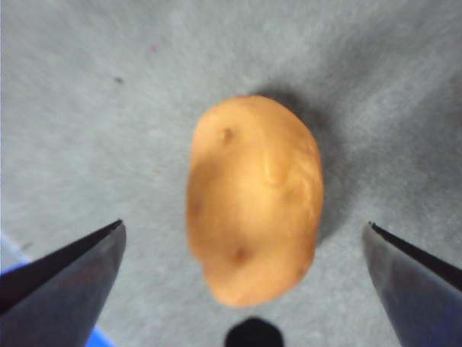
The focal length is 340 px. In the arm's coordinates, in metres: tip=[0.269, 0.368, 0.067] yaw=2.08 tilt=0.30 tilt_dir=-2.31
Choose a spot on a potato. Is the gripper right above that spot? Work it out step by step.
Potato: at (255, 194)
Going straight down, the gripper lands at: (249, 229)
Error right in the image ~ 0.002 m
Error up in the image ~ 0.015 m
Image right, in the arm's axes = (cos(yaw), sin(yaw)) = (cos(2.08), sin(2.08)) = (-0.487, 0.873)
Image up, in the arm's axes = (-sin(yaw), cos(yaw)) = (-0.873, -0.487)
Move = error right * image right + error up * image up = 0.002 * (-0.487, 0.873) + 0.015 * (-0.873, -0.487) = (-0.014, -0.006) m
New position = tip + move = (0.269, 0.368) + (-0.014, -0.006) = (0.255, 0.362) m
Distance to move = sqrt((-0.014)**2 + (-0.006)**2) = 0.015 m
Lined up (within 0.02 m)? 0.015 < 0.02, so yes
